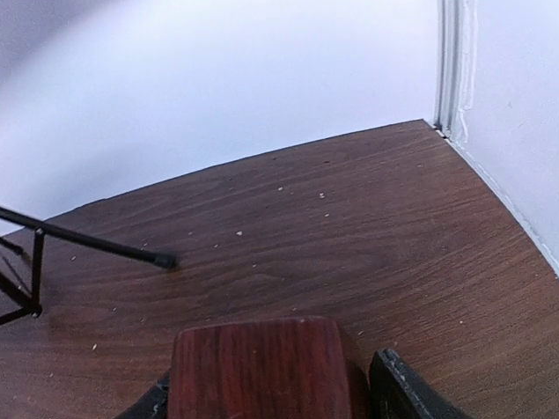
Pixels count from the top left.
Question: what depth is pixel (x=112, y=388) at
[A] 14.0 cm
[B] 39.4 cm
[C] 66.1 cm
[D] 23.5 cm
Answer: D

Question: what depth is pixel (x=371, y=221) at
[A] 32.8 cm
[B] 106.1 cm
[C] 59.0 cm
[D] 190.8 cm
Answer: A

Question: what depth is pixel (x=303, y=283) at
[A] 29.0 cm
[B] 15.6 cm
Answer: A

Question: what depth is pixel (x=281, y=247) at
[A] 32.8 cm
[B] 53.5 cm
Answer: A

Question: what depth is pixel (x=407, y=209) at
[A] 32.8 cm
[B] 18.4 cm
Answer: A

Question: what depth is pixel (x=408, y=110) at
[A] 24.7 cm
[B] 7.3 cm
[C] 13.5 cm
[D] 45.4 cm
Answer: D

